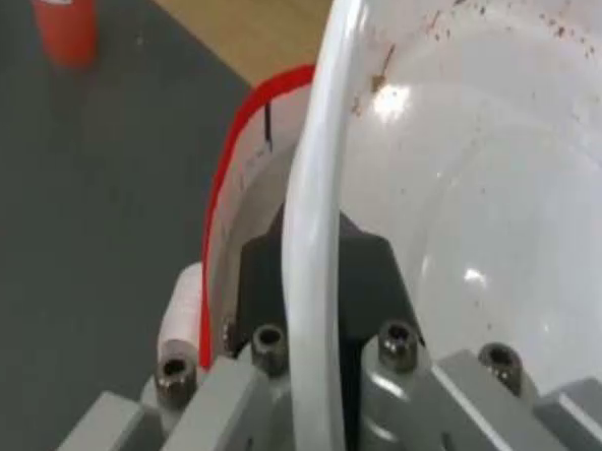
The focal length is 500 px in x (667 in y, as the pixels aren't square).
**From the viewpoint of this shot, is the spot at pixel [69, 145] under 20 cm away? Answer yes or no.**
No

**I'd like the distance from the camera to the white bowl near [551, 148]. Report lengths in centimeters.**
18.5 cm

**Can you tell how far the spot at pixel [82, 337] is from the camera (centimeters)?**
40.2 cm

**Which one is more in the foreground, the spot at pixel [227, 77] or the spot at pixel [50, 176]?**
The spot at pixel [50, 176]

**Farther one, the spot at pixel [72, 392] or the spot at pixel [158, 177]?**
The spot at pixel [158, 177]

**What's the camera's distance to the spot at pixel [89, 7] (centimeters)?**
49.9 cm

